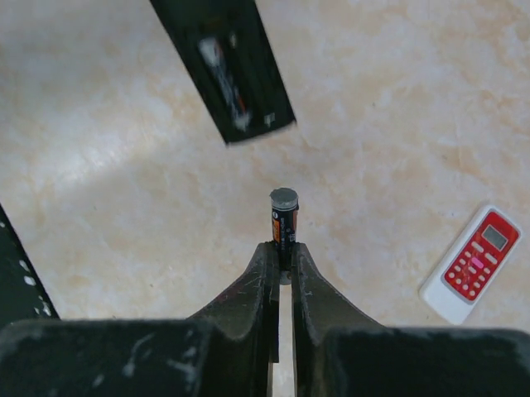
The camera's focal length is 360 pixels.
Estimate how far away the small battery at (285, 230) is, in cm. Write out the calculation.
Actual span ≈ 3.0 cm
Opposite edges: (283, 187), (288, 270)
Span in pixels = √((288 - 283)² + (270 - 187)²) = 83 px
Depth = focal length · actual span / span in pixels = 360 · 3.0 / 83 = 13.0 cm
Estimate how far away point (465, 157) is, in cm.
41.3
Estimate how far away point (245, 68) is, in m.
0.158
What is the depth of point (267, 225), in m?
0.381
